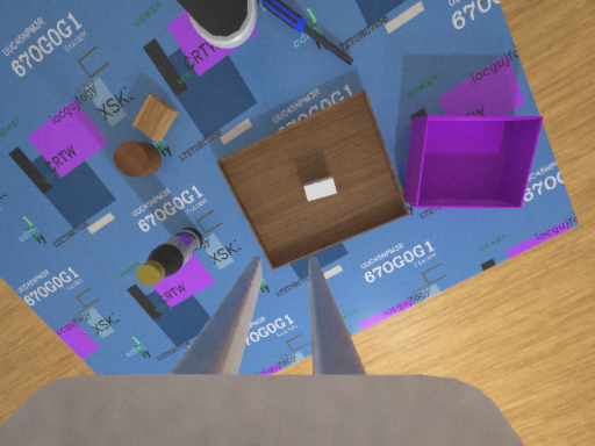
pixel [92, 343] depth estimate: 54.1 centimetres
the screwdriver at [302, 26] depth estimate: 37.0 centimetres
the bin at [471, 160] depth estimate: 42.6 centimetres
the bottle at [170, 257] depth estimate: 37.3 centimetres
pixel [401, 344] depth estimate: 132.7 centimetres
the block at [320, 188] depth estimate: 41.6 centimetres
